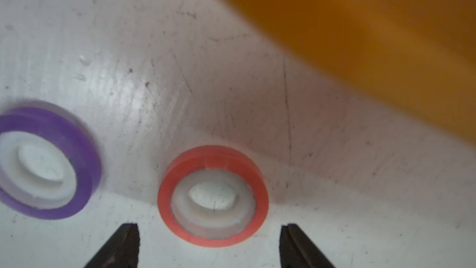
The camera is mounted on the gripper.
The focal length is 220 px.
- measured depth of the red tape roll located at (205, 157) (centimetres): 9.6
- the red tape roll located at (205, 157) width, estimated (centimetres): 5.3
